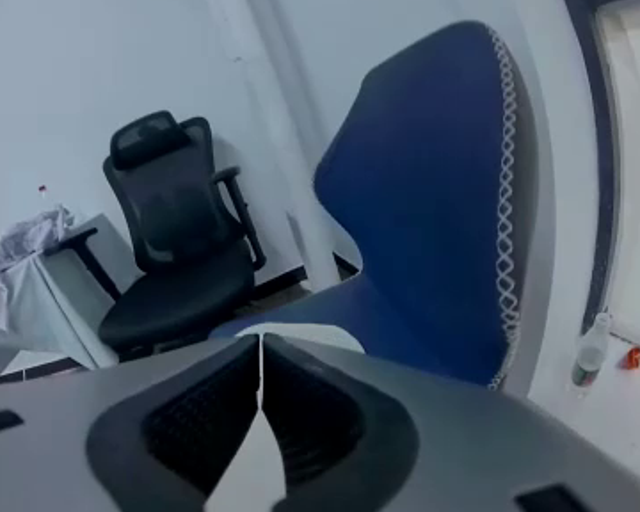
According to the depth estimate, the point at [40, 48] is 557 millimetres from the camera.
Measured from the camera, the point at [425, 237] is 301 millimetres away.
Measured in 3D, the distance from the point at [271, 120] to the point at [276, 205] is 559 millimetres.
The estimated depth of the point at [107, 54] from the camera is 721 millimetres.
